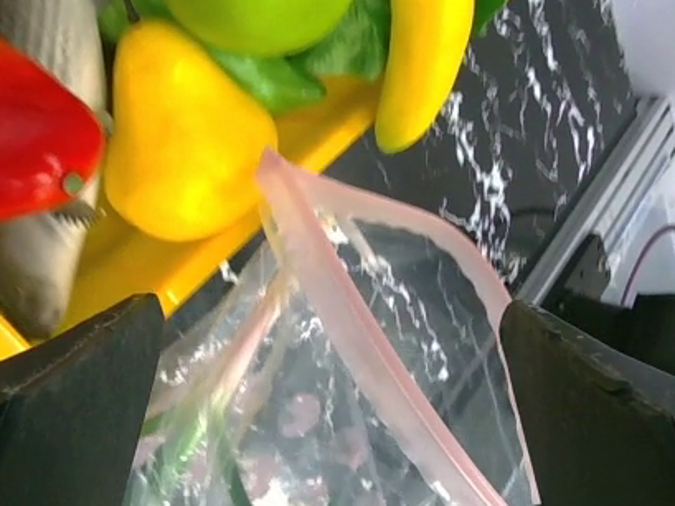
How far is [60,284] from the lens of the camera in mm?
257

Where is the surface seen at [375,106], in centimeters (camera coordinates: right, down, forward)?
(1.9, -7.5, 32.5)

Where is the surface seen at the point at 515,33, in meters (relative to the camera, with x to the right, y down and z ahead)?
(0.144, -0.178, 0.512)

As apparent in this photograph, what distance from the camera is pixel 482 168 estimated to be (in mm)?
510

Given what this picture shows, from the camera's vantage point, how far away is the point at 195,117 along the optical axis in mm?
252

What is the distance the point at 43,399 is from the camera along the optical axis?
91 mm

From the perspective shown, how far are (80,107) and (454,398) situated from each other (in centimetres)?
41.5

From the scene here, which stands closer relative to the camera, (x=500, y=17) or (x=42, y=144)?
(x=42, y=144)

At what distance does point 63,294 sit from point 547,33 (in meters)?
0.455

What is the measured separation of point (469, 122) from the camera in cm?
49.0

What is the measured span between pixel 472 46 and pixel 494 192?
11.9cm

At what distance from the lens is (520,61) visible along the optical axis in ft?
1.717

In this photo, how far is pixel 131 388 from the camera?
0.423ft

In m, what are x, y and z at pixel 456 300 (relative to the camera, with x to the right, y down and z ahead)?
(0.095, 0.038, 0.516)

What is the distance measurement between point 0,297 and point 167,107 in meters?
0.098

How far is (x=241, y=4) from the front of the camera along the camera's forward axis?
0.228 metres

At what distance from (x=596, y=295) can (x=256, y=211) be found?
1.579ft

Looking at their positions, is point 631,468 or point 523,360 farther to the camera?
point 523,360

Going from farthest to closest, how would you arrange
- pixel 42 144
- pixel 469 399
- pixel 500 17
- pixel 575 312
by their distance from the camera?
pixel 575 312 → pixel 469 399 → pixel 500 17 → pixel 42 144

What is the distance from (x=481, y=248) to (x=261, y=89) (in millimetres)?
284

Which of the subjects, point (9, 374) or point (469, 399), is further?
point (469, 399)

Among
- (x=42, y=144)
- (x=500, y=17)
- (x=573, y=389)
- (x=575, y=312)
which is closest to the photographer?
(x=573, y=389)

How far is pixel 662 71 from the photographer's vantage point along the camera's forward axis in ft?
2.318
